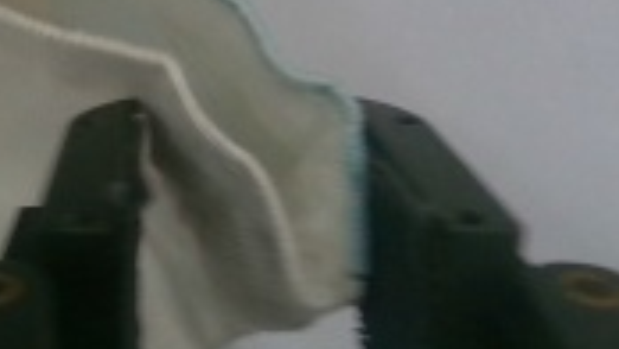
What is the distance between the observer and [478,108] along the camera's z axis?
205mm

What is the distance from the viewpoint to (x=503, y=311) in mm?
79

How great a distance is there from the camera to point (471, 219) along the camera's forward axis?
8.1 centimetres

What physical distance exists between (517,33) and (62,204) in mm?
162

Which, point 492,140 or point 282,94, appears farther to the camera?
point 492,140

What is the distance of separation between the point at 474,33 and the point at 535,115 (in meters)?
0.026

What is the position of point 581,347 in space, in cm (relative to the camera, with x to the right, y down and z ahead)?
(2.1, 1.4, 6.7)

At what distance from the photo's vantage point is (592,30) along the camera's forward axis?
217 mm

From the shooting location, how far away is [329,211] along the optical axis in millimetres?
98

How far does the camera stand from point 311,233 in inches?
3.98

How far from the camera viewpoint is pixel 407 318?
0.084m

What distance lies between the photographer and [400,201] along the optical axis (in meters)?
0.085

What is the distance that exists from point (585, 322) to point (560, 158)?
0.139 meters

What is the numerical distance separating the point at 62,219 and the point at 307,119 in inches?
1.74

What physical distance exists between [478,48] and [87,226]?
155 millimetres

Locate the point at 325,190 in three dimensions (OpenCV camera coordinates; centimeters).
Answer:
(0.2, 0.2, 10.0)

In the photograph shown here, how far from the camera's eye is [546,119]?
0.677 ft

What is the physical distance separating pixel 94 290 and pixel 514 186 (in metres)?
0.142

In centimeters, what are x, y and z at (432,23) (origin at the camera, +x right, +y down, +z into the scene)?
(3.2, -4.0, 21.1)
